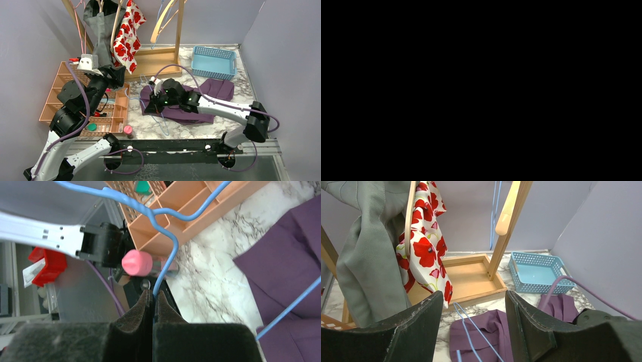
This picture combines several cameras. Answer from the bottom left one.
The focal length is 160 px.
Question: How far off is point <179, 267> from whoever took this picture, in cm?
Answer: 35.8 centimeters.

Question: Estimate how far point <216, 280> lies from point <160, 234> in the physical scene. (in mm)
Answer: 136 millimeters.

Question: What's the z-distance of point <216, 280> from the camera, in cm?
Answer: 31.1 centimeters.

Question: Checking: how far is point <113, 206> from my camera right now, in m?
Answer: 0.517 meters.

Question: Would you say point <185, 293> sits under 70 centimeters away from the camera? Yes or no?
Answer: Yes.

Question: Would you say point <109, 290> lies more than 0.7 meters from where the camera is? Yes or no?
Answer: No.

